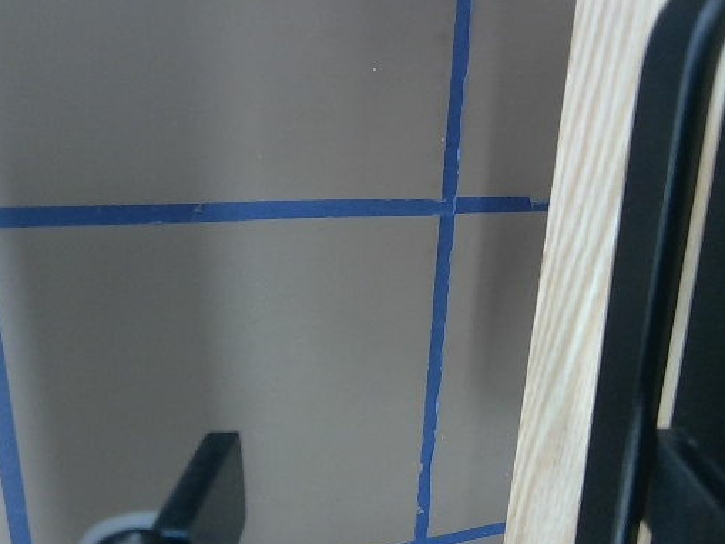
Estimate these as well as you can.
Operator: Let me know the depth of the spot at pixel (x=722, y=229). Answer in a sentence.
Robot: The spot at pixel (x=722, y=229) is at a depth of 0.132 m.
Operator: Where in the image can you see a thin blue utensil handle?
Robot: No thin blue utensil handle in view, so I can't say.
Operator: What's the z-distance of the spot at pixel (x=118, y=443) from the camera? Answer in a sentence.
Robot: The distance from the camera to the spot at pixel (x=118, y=443) is 0.365 m.
